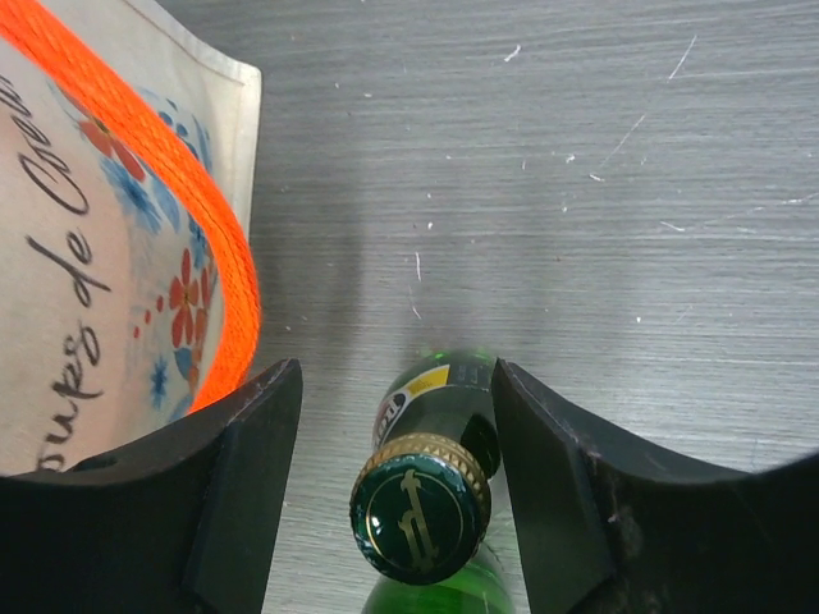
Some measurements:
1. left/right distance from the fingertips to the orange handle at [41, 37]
About 8.4 centimeters left, I think.
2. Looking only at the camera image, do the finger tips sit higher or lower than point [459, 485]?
In the camera image, the finger tips appear higher than point [459, 485].
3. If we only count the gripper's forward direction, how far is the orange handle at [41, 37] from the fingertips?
4.5 centimeters or so.
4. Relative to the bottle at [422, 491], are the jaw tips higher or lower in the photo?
In the photo, the jaw tips appear higher than the bottle at [422, 491].
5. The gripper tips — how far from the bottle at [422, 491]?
roughly 5.6 centimeters
